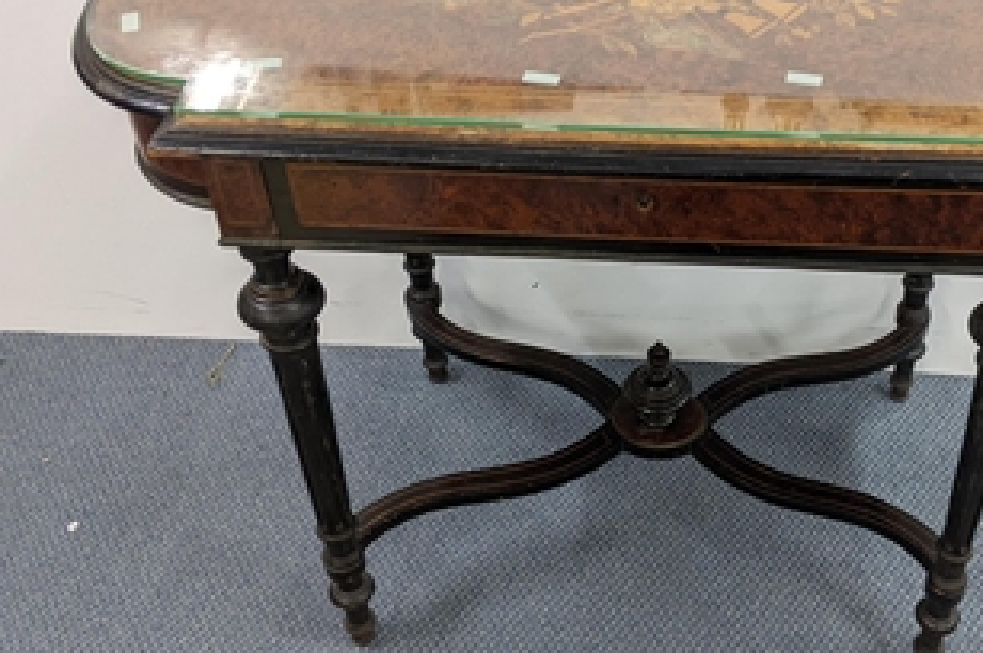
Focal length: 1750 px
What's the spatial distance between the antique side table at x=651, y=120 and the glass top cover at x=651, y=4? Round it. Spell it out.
Eighteen centimetres
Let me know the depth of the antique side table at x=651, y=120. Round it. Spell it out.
One hundred fifty-seven centimetres
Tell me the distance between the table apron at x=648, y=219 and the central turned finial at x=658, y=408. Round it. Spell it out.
Fifty-two centimetres
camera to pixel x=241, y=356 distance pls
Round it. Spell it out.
Two hundred forty-seven centimetres
